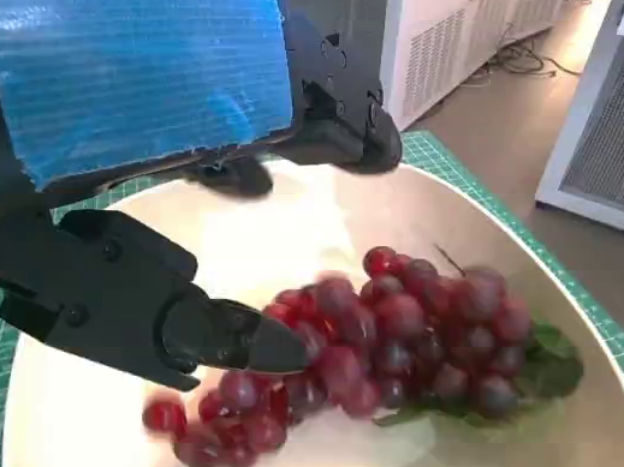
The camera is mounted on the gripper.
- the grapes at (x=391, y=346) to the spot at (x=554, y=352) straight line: 7cm
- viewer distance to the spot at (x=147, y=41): 6cm
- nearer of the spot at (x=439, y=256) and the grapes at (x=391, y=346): the grapes at (x=391, y=346)
